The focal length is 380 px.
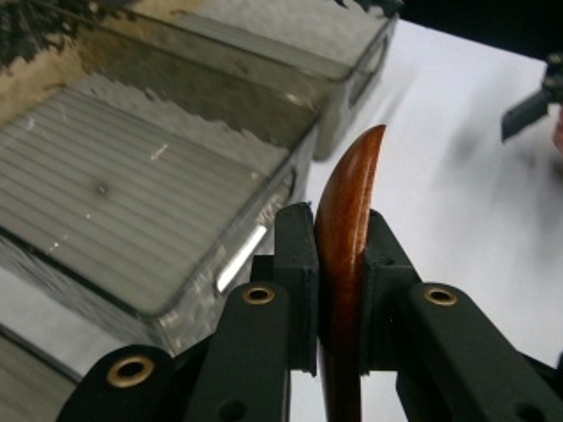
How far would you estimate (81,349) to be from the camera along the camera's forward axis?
207 millimetres

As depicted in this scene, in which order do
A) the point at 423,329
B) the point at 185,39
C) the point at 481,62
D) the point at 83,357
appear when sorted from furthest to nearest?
1. the point at 481,62
2. the point at 185,39
3. the point at 83,357
4. the point at 423,329

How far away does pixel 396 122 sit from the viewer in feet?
1.13

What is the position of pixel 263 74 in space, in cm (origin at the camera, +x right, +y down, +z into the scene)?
(-1.3, -9.6, 26.8)

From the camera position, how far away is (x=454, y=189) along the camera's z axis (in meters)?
0.30

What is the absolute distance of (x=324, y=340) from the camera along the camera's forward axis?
8.2 centimetres

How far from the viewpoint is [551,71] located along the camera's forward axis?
0.27 meters

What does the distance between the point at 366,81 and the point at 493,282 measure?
191 mm

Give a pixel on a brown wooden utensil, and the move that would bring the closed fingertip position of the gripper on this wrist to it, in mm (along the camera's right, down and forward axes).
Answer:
(347,218), offset (2, -6, -28)

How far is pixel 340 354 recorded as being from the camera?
0.259ft

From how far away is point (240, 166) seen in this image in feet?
0.98

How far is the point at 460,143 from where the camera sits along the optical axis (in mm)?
333

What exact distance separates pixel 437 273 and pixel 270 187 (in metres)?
0.14

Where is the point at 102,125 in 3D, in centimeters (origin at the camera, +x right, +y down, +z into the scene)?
(-14.7, -7.0, 31.8)

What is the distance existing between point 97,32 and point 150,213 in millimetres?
139

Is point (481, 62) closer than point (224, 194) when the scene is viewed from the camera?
No

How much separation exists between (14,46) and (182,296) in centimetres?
28.2
